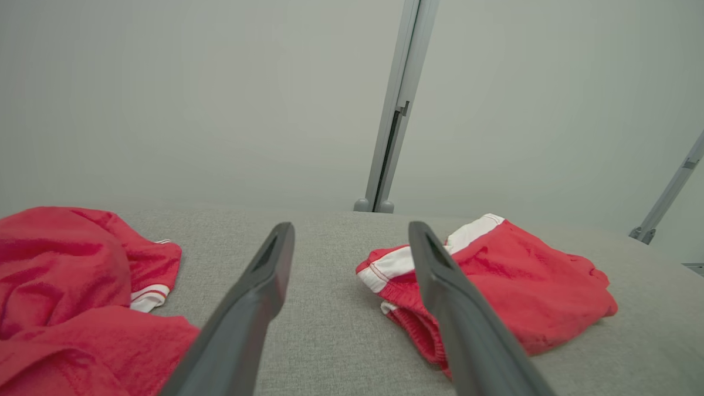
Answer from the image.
I need the actual distance from the spot at pixel <148, 183> to the spot at pixel <223, 155>, not the on-screen one.
Options: 9.5 centimeters | 19.1 centimeters
19.1 centimeters
Estimate the real-world distance between the spot at pixel <90, 381> and the spot at pixel <623, 155>.
Options: 119.6 centimeters | 230.7 centimeters | 444.8 centimeters | 62.0 centimeters
119.6 centimeters
hey which is further back, the spot at pixel <223, 155> or the spot at pixel <90, 381>
Options: the spot at pixel <90, 381> | the spot at pixel <223, 155>
the spot at pixel <223, 155>
Work out how far the spot at pixel <148, 183> is from the camera's viewpoint.
Options: 123.4 centimeters | 67.6 centimeters
67.6 centimeters
